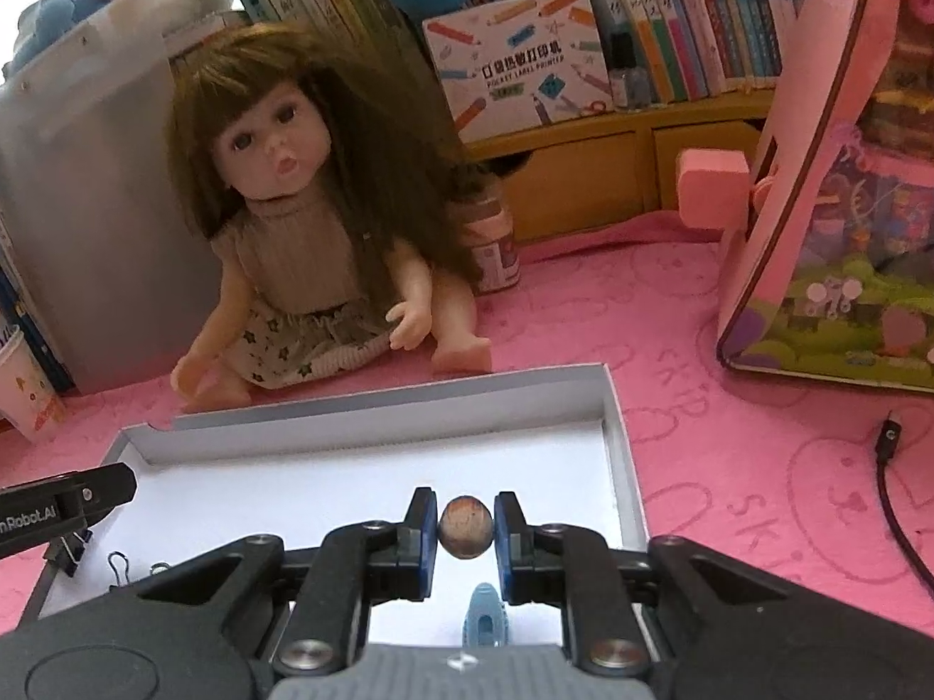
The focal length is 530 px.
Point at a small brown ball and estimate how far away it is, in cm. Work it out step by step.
Position in the image: (465, 529)
Opposite edges: (466, 495), (466, 559)
Size in the image = 559 - 495 = 64 px
Real size: about 1.6 cm
Depth = focal length * real size / size in the image = 530 * 1.6 / 64 = 13.2 cm
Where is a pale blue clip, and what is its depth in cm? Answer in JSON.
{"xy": [484, 617], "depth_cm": 18.0}
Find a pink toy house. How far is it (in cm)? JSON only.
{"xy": [896, 192], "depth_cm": 16.2}
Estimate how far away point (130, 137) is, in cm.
33.0
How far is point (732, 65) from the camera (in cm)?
33.4
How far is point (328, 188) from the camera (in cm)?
28.9
